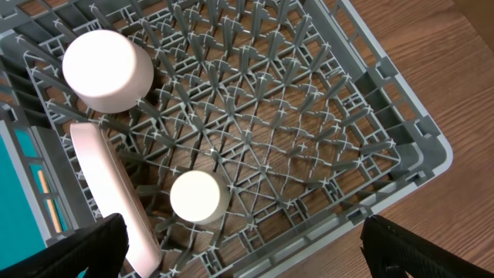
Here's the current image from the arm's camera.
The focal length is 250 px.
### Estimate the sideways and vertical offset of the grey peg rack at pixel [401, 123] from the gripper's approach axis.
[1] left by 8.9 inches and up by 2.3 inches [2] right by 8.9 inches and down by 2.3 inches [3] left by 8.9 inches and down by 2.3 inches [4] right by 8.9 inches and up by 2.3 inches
[2]

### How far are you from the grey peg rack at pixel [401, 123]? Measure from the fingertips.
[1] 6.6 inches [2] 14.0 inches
[2]

